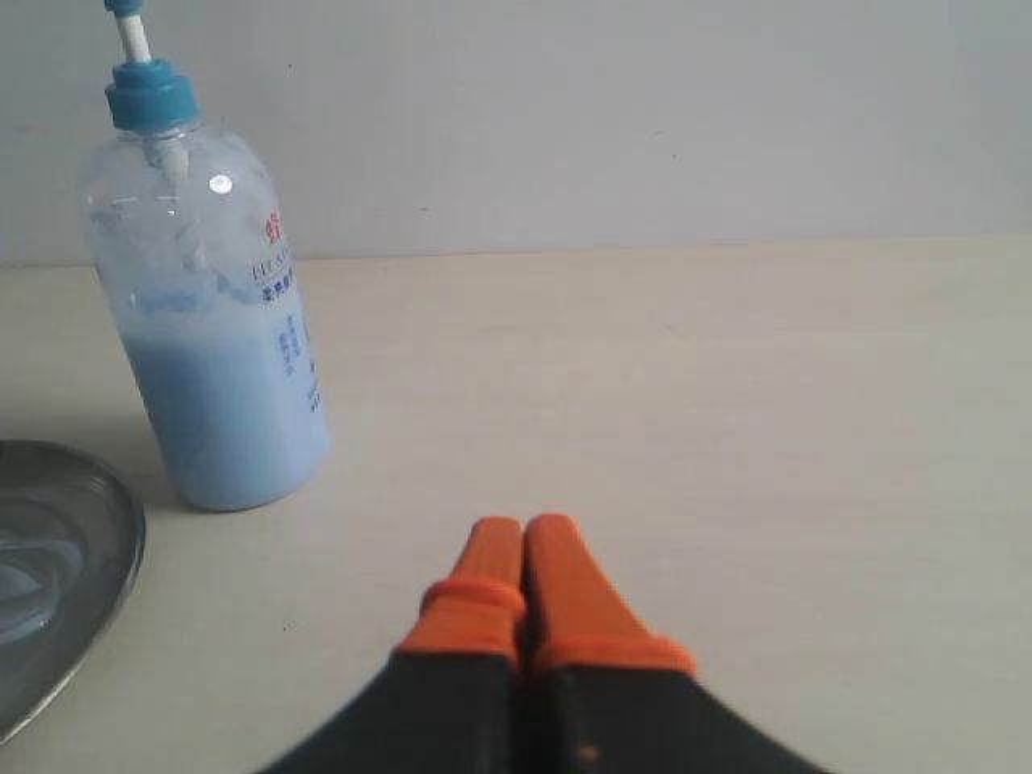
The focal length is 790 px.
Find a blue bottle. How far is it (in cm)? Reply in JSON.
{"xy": [181, 210], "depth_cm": 34.2}
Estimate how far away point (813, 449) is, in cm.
44.9
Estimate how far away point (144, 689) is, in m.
0.34
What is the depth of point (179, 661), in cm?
34.9
